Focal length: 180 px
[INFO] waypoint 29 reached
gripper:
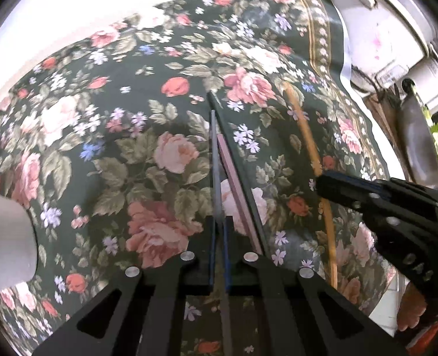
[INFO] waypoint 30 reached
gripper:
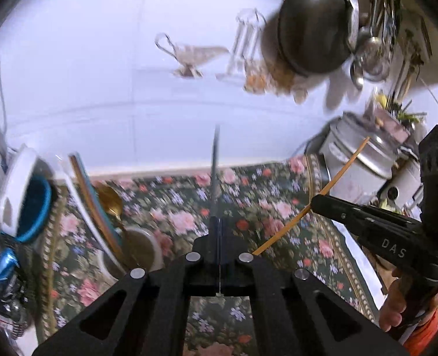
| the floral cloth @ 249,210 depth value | 16.6 in |
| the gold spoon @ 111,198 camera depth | 8.0 in |
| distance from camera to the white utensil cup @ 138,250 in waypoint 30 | 9.0 in |
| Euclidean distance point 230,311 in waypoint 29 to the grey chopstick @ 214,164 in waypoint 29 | 4.8 in |
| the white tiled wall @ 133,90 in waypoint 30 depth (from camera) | 10.5 in |
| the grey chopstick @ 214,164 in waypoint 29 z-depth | 5.5 in |
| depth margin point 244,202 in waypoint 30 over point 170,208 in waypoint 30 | 2.3 in |
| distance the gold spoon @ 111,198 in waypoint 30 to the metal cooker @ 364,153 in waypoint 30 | 21.1 in |
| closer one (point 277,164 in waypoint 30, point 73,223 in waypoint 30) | Point 73,223 in waypoint 30 |
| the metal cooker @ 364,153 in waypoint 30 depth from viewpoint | 13.2 in |
